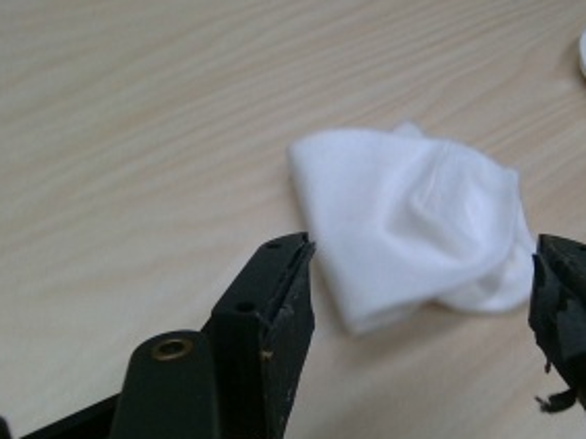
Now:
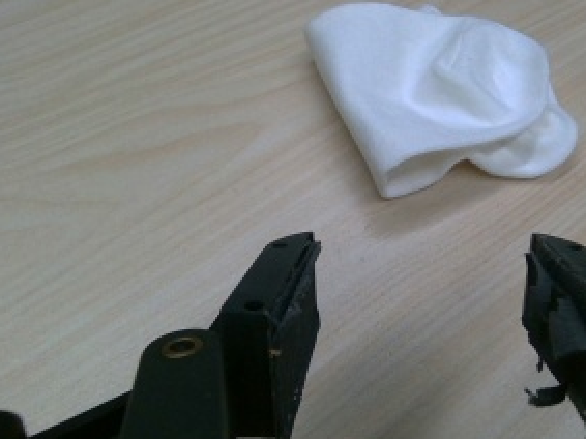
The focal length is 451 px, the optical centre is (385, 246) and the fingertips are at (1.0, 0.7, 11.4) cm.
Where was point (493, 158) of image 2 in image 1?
[460, 293]
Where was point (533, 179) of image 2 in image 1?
[497, 314]
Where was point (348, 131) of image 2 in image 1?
[320, 265]
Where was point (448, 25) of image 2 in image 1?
[425, 148]
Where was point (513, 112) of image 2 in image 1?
[482, 250]
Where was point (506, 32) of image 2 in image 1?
[480, 161]
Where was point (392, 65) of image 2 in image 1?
[368, 195]
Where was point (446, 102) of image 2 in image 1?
[418, 237]
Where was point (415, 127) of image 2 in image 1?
[386, 269]
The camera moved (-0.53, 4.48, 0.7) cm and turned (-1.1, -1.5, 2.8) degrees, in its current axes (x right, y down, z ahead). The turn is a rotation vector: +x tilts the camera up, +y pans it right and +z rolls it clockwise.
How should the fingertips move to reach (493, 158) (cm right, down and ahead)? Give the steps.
In image 1: (460, 293)
Lens distortion: small
With the camera's turn undone = (460, 293) rotated by (1.1, 1.5, -2.8) degrees = (474, 280)
Disparity in y = 280 - 158 = 122 px
Pixels from centre = 280 - 246 = 34 px
Depth = (focal length × move down - pixels from centre × move ahead) / disparity = (451 × 4.48 - 34 × 0.7) / 122 = (2020.48 - 23.8) / 122 = 1996.68 / 122 = 16.4 cm
Right of the camera = (x - centre x) × depth / focal length = (493 - 385) × 16.4 / 451 = 3.9 cm
Down from the camera = (y - centre y) × depth / focal length = (158 - 246) × 16.4 / 451 = -3.2 cm
Offset = (right, down, depth) - fingertips = (3.9, -3.2, 16.4) - (1.0, 0.7, 11.4) = (2.9, -3.9, 5.0) cm
Between the fingers? no
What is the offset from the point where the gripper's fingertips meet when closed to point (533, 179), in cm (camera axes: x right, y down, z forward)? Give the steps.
In image 1: (497, 314)
Lens distortion: small
With the camera's turn undone = (497, 314) rotated by (1.1, 1.5, -2.8) degrees = (512, 300)
Disparity in y = 300 - 179 = 121 px
Pixels from centre = 300 - 246 = 54 px
Depth = (focal length × move down - pixels from centre × move ahead) / disparity = (451 × 4.48 - 54 × 0.7) / 121 = (2020.48 - 37.8) / 121 = 1982.68 / 121 = 16.4 cm
Right of the camera = (x - centre x) × depth / focal length = (533 - 385) × 16.4 / 451 = 5.4 cm
Down from the camera = (y - centre y) × depth / focal length = (179 - 246) × 16.4 / 451 = -2.4 cm
Offset = (right, down, depth) - fingertips = (5.4, -2.4, 16.4) - (1.0, 0.7, 11.4) = (4.4, -3.1, 5.0) cm
Between the fingers? no
